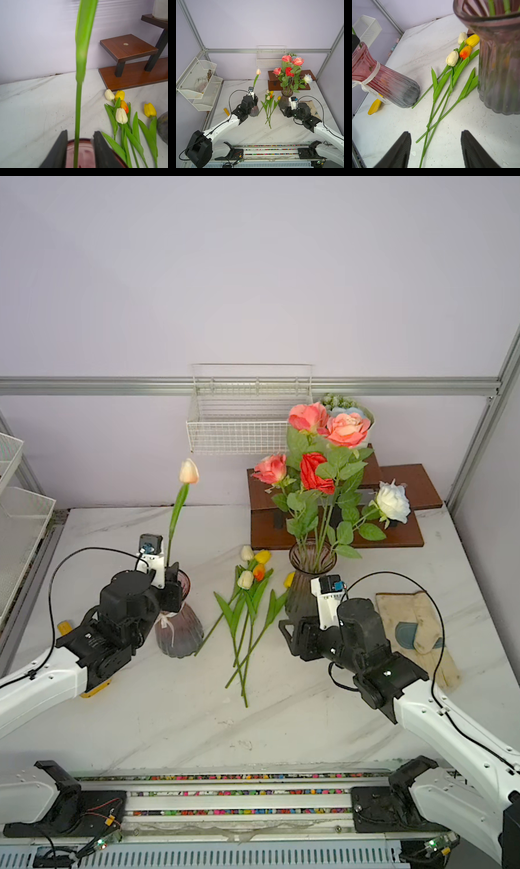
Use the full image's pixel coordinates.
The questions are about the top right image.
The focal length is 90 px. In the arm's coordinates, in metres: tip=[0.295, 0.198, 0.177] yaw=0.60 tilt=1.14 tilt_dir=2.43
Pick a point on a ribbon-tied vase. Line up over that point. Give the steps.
Ribbon-tied vase: pixel (383, 81)
Spot straight below the gripper: (470, 145)
Gap right in the image ≈ -0.178 m
Gap up in the image ≈ 0.137 m
Image right, in the arm's axes = (cos(yaw), sin(yaw)) = (cos(0.60), sin(0.60)) = (0.825, 0.565)
Image up, in the arm's axes = (-sin(yaw), cos(yaw)) = (-0.565, 0.825)
Move = gap right · image right + gap up · image up = -0.178 · (0.825, 0.565) + 0.137 · (-0.565, 0.825) = (-0.224, 0.012) m
Target = tip + move = (0.295, 0.198) + (-0.224, 0.012) = (0.071, 0.210) m
Distance to move = √((-0.224)² + 0.012²) = 0.224 m
Already lined up (within 0.02 m)? 0.224 ≥ 0.02, so no
